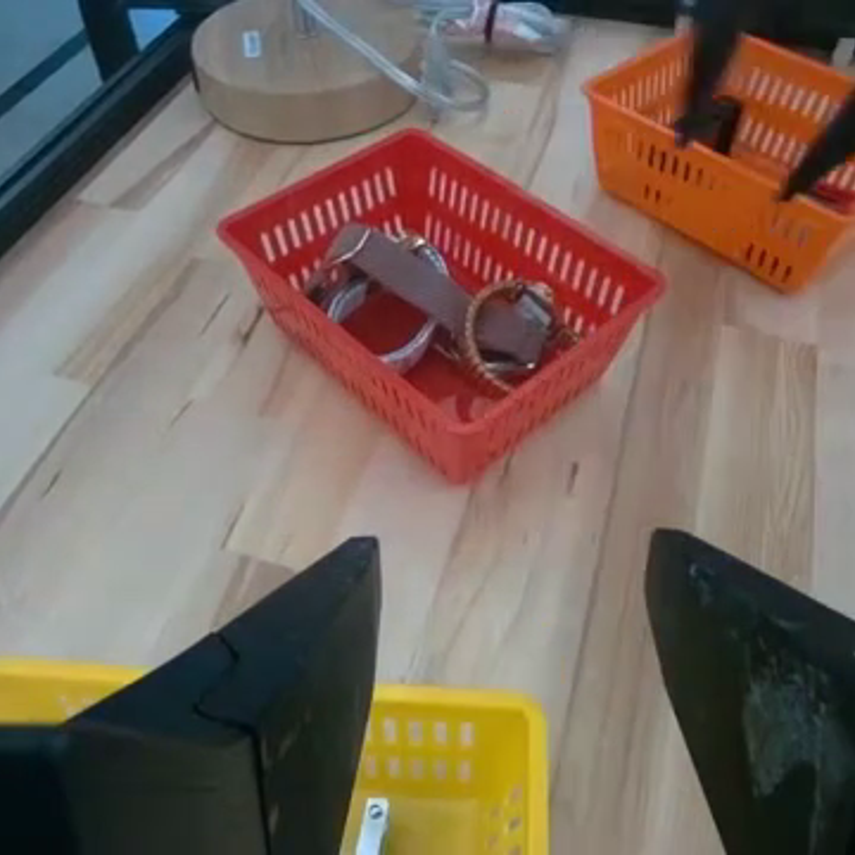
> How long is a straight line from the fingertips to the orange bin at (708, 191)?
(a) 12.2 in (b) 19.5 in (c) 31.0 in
a
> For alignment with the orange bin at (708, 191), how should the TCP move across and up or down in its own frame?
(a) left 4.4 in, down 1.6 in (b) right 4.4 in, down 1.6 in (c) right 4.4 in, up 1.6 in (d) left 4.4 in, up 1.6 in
c
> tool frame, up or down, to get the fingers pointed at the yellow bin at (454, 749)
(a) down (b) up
a
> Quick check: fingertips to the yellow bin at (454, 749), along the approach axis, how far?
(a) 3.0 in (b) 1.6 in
a
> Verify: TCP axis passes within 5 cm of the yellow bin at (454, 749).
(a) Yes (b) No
b
